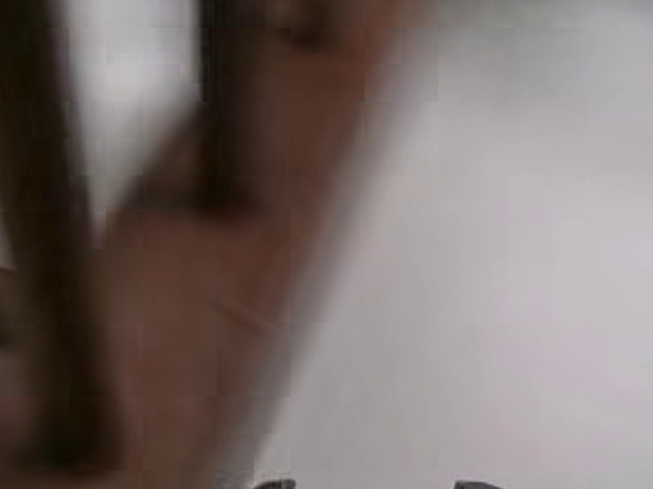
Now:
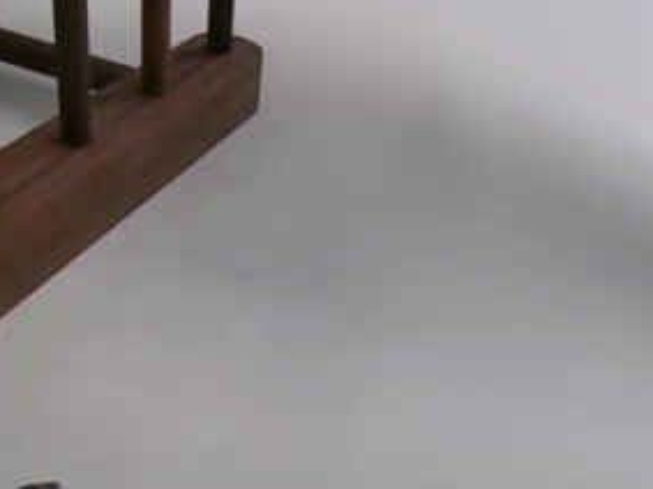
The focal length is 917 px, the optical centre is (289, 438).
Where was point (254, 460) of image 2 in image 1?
[156, 37]
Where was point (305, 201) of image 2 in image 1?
out of view
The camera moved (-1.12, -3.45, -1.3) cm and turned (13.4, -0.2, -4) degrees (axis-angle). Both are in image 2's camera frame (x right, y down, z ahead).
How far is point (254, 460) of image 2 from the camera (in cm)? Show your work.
In image 1: (156, 37)
Lens distortion: small
Corrected for the turn = (156, 37) rotated by (-13.4, 0.2, 4) degrees = (188, 265)
Shift in y = 265 - 460 = -195 px
Pixels from centre = 265 - 438 = -173 px
Depth = (focal length * move down - pixels from centre * move ahead) / shift = (917 * (-3.45) - (-173) * (-1.3)) / (-195) = (-3163.65 - 224.9) / (-195) = -3388.55 / (-195) = 17.4 cm
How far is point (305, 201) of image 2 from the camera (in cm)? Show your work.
In image 1: out of view, so can't triangulate
Estimated depth ≈ 24.7 cm
